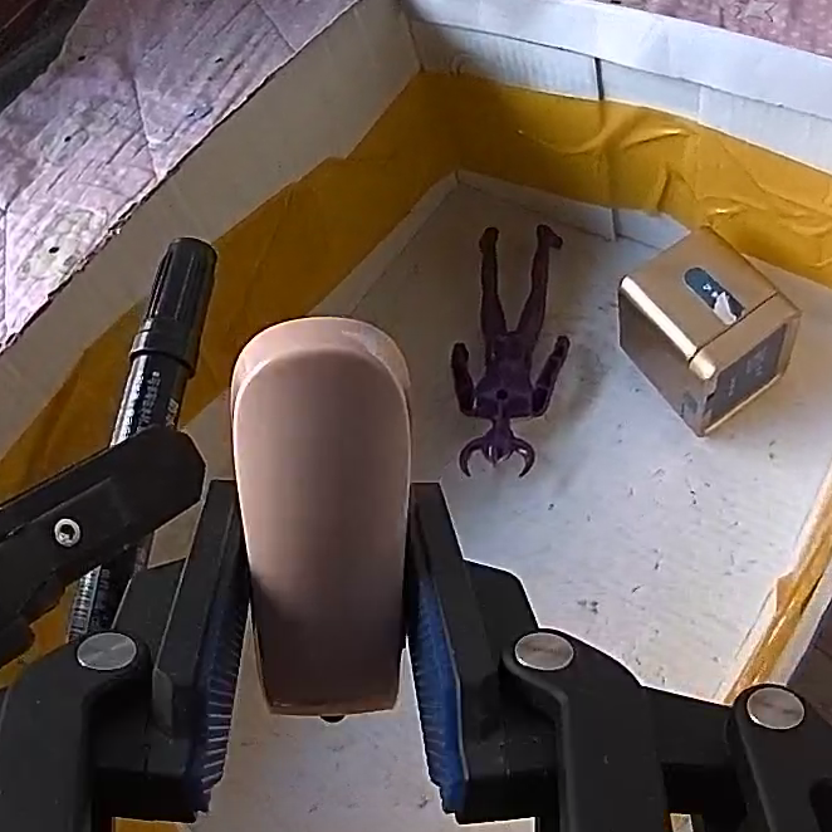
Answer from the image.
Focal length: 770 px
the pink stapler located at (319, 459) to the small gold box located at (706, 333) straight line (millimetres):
189
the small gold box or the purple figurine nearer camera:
small gold box
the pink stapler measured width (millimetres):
22
